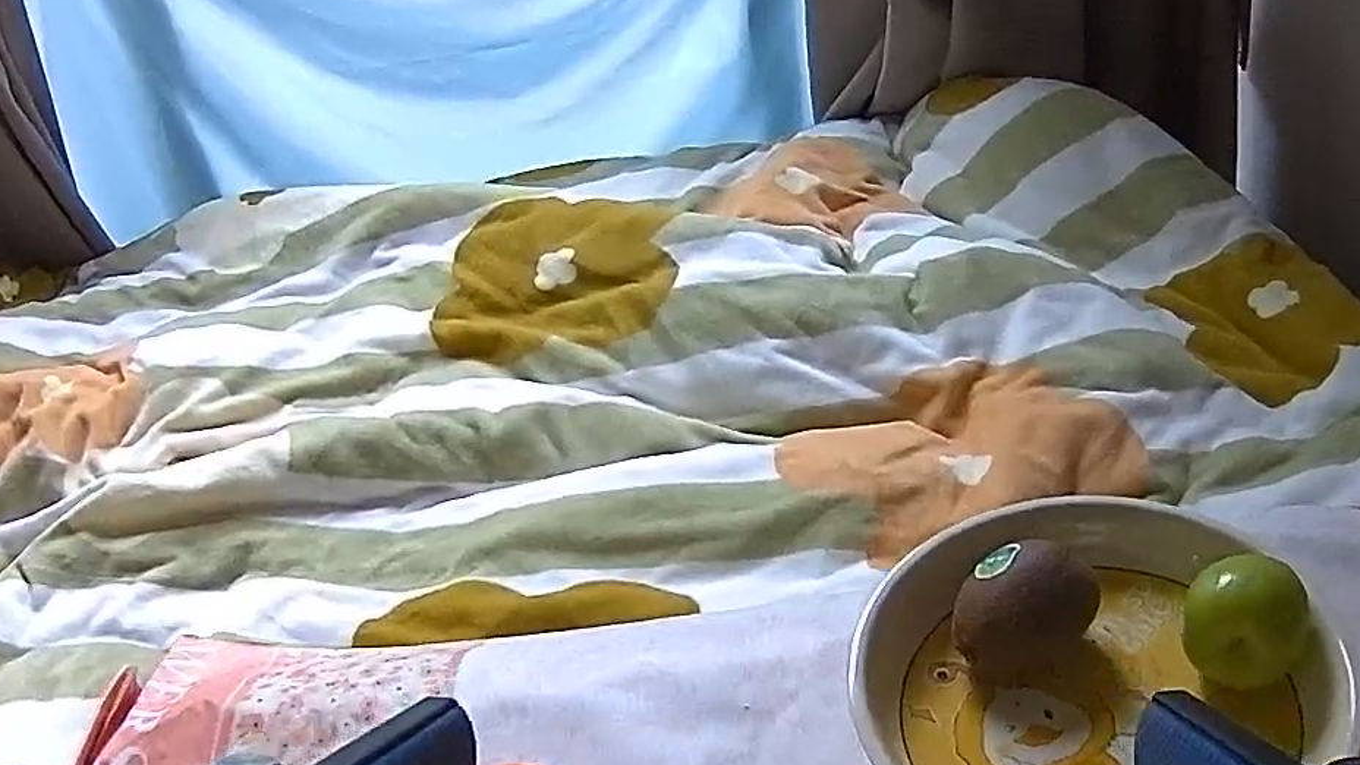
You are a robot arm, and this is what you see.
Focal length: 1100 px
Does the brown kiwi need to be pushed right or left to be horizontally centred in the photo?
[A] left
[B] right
[A]

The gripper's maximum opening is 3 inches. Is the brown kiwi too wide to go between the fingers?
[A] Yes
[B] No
[B]

